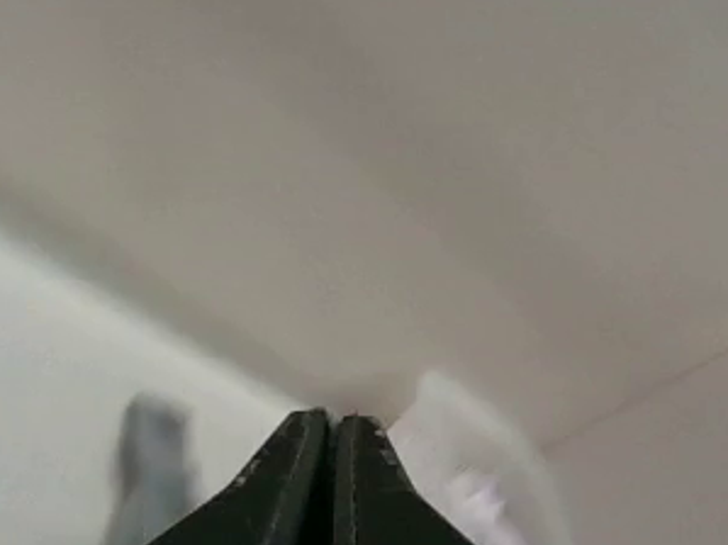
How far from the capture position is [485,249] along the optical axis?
0.832 metres

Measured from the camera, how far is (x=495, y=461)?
1027mm

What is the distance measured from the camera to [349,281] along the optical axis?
2.766 feet

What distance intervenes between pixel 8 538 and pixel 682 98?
1.845ft

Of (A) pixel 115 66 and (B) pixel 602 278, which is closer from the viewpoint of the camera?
(A) pixel 115 66

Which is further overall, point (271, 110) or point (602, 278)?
point (602, 278)

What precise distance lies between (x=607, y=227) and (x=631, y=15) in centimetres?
21.5

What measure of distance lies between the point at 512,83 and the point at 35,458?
416 millimetres

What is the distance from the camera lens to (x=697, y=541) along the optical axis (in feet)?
3.056

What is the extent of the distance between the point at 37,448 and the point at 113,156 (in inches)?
9.14

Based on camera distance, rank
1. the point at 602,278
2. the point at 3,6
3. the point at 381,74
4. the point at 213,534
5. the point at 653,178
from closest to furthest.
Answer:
the point at 213,534 < the point at 3,6 < the point at 381,74 < the point at 653,178 < the point at 602,278

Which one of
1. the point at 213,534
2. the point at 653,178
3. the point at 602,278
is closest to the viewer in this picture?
the point at 213,534

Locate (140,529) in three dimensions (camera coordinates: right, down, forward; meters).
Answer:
(-0.146, 0.167, 0.607)

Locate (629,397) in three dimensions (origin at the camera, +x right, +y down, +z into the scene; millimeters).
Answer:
(292, 139, 1040)

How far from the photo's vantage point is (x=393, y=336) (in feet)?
2.989

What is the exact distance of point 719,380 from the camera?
0.996 metres

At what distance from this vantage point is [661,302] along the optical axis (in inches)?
36.21

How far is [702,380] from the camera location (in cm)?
100.9

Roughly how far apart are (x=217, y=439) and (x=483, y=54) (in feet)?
1.136

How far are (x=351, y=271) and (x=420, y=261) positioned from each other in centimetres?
6.0

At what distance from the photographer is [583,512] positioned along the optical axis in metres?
1.028

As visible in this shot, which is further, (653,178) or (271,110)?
(653,178)

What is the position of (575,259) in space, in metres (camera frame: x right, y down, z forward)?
(0.190, -0.011, 0.856)
